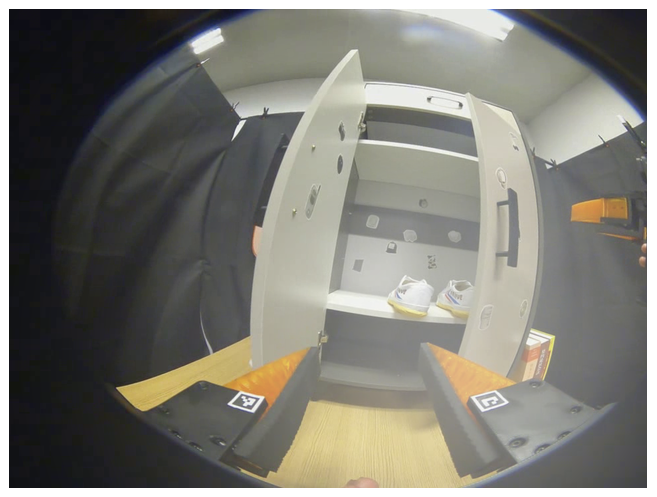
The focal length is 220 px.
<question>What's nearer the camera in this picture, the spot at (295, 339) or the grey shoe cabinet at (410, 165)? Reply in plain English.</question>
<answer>The spot at (295, 339) is nearer the lens.</answer>
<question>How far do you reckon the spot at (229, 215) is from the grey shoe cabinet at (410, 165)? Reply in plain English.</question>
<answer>It's about 0.878 m.</answer>
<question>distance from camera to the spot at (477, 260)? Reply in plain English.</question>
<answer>Looks like 0.626 m.</answer>
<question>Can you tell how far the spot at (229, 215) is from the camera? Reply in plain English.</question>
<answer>Roughly 1.010 m from the viewpoint.</answer>
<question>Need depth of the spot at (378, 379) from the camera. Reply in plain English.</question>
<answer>The depth is 0.438 m.</answer>
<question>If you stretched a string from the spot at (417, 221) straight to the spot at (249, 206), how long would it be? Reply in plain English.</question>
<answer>It comes to 0.813 m.</answer>
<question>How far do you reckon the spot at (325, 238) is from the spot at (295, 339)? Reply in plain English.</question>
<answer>Roughly 0.209 m.</answer>
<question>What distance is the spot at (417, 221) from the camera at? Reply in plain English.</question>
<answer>0.700 m from the camera.</answer>
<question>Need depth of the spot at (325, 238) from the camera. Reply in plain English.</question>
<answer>Roughly 0.396 m.</answer>
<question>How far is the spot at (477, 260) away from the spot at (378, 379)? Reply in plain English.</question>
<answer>approx 0.567 m</answer>
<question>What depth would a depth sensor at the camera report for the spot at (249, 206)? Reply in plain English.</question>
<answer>It's about 1.037 m away.</answer>
